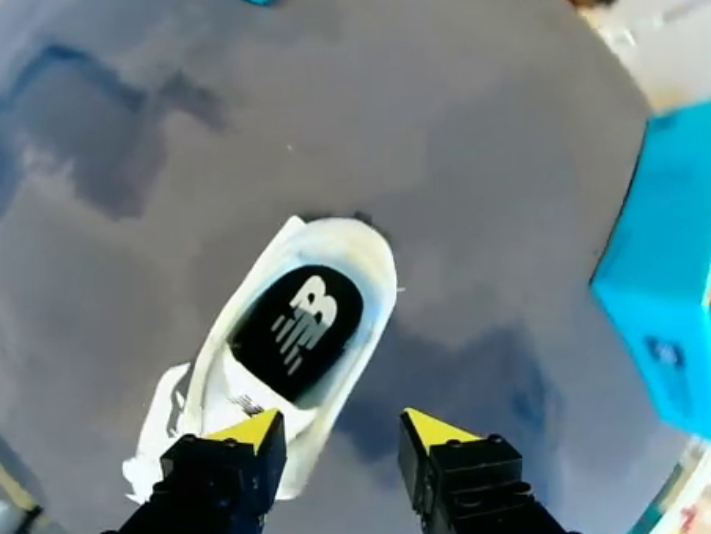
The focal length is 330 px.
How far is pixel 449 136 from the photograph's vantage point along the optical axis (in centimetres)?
25.0

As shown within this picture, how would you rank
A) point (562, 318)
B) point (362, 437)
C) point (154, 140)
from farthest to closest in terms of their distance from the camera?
point (562, 318)
point (362, 437)
point (154, 140)

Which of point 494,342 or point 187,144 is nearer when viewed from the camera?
point 187,144

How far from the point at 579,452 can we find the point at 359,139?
430mm

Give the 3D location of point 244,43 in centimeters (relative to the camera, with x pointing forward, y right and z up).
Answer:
(22.1, -9.0, 19.0)

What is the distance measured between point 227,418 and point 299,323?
74 millimetres

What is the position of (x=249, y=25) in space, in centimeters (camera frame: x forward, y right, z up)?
(22.0, -8.8, 21.1)

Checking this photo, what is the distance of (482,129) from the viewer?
0.254 m

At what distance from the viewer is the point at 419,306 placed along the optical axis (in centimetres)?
25.2

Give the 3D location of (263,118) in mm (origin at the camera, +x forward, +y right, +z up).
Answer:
(228, -69, 114)

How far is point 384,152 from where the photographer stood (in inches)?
9.55

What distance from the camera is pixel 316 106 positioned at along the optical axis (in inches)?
9.19

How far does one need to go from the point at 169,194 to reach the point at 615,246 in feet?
1.373

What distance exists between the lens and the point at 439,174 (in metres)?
0.250

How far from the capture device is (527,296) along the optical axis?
267 mm

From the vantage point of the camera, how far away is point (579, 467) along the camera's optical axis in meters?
0.297

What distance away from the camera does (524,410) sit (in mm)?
274

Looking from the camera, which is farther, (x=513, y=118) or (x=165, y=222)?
(x=513, y=118)

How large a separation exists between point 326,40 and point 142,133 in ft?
0.555

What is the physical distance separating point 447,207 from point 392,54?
0.140m

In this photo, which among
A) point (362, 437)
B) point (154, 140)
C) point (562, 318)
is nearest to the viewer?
point (154, 140)

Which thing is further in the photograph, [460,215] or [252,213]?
[460,215]

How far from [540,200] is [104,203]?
37.6 cm
